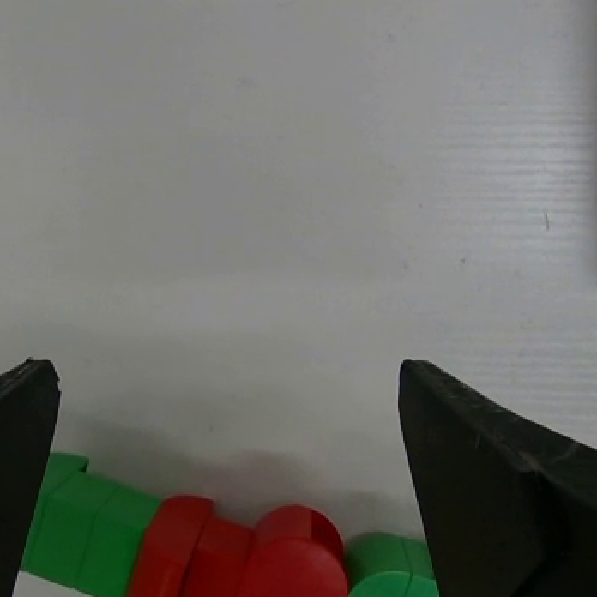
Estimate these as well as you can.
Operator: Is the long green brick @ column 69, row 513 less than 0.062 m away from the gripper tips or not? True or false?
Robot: False
